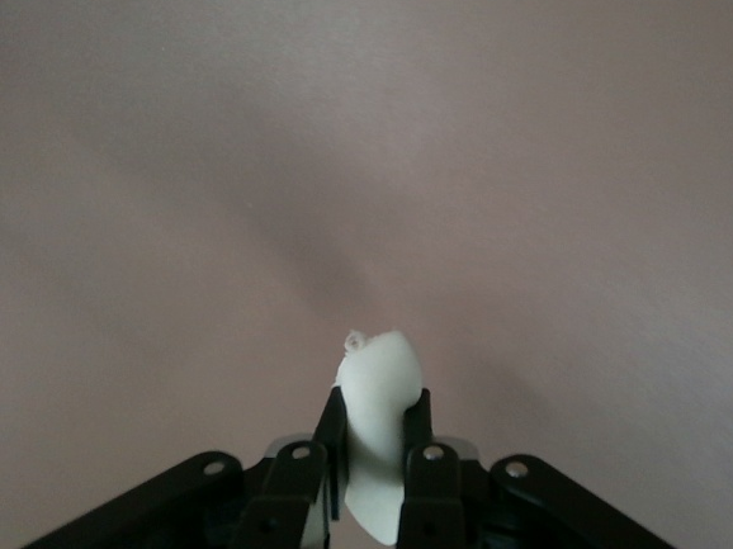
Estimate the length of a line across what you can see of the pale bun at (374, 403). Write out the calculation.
Actual span ≈ 5.6 cm
Edges: (355, 519), (387, 333)
Span in pixels = √((387 − 355)² + (519 − 333)²) = 189 px
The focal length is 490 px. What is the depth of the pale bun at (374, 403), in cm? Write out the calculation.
Distance = focal length × actual span / span in pixels = 490 × 5.6 / 189 = 14.5 cm
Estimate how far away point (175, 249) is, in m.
0.297
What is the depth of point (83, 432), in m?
0.320
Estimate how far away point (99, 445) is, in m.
0.320
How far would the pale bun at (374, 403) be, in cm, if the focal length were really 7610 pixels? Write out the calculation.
Distance = focal length × actual span / span in pixels = 7610 × 5.6 / 189 = 225.5 cm
